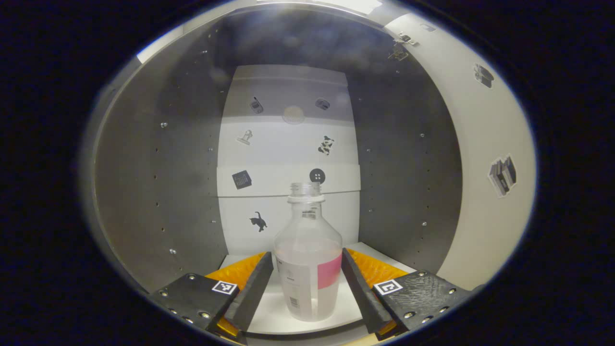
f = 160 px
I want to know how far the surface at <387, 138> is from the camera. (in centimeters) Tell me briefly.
In camera coordinates, the surface at <387, 138> has a depth of 28.9 centimeters.
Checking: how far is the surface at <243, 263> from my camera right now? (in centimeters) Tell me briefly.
Relative to the camera, the surface at <243, 263> sits at a depth of 10.8 centimeters.
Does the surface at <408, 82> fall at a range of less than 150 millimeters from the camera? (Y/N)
N
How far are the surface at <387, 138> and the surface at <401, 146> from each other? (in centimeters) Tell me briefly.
Straight-line distance, the surface at <387, 138> to the surface at <401, 146>: 4.7 centimeters.
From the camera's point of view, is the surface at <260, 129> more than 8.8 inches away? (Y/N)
Y
